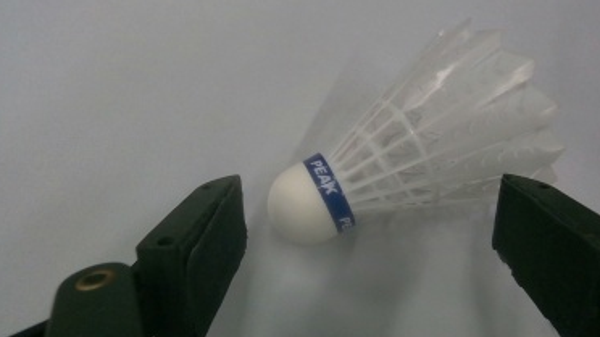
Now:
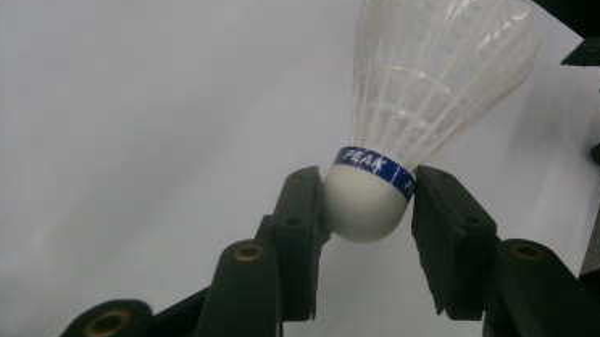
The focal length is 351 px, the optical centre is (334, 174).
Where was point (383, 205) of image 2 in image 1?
moved
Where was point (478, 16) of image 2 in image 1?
moved
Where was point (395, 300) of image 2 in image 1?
out of view
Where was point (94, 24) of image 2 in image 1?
out of view
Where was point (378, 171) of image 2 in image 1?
moved
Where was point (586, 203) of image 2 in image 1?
out of view
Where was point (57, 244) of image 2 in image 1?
out of view
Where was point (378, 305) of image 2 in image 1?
out of view
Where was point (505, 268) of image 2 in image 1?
on the gripper
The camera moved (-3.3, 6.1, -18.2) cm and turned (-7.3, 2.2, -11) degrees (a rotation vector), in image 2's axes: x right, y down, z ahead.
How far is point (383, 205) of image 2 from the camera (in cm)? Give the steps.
Same point in image 1: it moved, so can't triangulate
Depth ~ 9.1 cm
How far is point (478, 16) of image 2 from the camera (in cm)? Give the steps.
Same point in image 1: it moved, so can't triangulate
Depth ~ 9.7 cm
